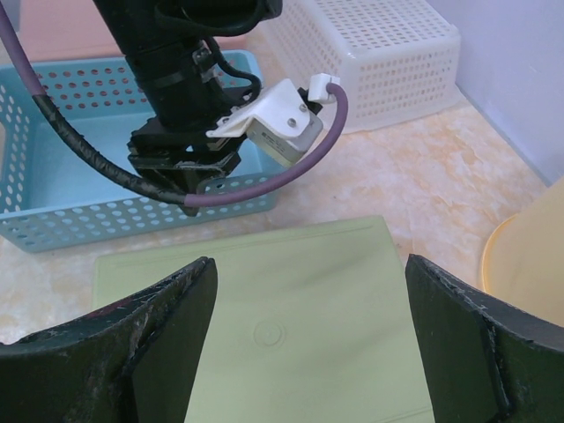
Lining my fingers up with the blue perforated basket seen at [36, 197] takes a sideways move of 319 millimetres to the left.
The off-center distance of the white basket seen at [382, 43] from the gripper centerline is 87 millimetres to the right.
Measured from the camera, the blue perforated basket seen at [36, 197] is 428 millimetres away.
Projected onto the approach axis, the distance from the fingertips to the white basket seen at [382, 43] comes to 426 millimetres.
